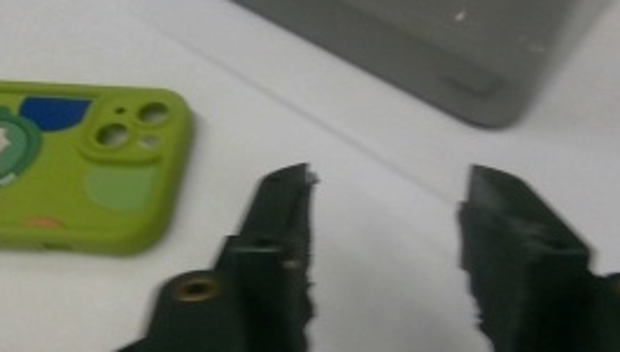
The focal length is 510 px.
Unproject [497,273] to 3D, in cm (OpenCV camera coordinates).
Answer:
(3.1, 1.6, 8.3)

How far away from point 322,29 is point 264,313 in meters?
0.207

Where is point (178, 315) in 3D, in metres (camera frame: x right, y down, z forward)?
(-0.017, 0.018, 0.065)

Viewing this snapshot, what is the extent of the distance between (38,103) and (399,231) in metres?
0.158

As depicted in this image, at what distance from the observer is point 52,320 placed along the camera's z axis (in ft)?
0.558

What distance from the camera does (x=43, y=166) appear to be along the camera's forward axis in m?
0.196

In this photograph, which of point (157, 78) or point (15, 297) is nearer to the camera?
point (15, 297)

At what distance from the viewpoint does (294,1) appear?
276 millimetres

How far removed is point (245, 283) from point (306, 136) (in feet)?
0.486

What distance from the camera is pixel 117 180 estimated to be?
0.192 metres

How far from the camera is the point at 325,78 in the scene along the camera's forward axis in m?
0.242

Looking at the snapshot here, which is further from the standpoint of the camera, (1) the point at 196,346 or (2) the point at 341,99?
(2) the point at 341,99

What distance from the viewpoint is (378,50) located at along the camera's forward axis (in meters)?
0.250

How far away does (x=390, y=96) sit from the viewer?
0.234 meters

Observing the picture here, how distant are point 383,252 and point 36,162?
5.33 inches

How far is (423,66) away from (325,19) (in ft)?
0.194

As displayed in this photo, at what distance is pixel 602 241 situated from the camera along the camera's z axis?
0.610 feet

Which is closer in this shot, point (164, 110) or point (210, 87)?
point (164, 110)

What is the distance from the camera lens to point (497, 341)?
0.082 meters

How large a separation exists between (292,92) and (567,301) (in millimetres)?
180

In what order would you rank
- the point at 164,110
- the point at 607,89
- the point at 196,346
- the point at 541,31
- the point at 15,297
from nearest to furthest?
1. the point at 196,346
2. the point at 15,297
3. the point at 164,110
4. the point at 607,89
5. the point at 541,31

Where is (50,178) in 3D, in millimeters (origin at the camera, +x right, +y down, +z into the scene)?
(-96, 1, 193)

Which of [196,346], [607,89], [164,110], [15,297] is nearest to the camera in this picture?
[196,346]
